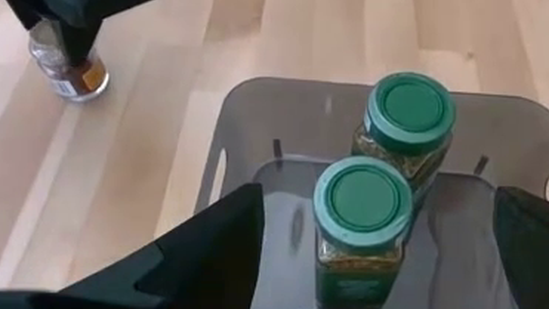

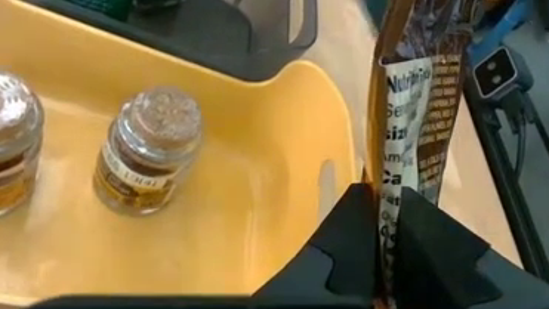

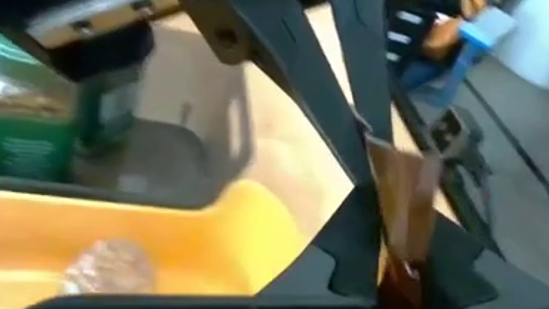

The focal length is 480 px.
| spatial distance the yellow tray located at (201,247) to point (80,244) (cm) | 6.4 |
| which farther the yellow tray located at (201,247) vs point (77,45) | yellow tray located at (201,247) |
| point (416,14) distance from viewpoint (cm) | 86.3 |
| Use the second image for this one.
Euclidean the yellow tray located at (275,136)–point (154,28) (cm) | 12.0 |
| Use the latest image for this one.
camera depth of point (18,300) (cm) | 26.2 |
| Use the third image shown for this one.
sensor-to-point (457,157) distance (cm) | 46.4 |
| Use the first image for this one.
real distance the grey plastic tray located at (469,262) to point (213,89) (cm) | 23.3 |
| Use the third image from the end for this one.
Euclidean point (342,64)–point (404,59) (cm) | 5.4 |
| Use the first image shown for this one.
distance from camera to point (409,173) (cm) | 24.6 |
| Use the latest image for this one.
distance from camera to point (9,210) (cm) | 24.9 |
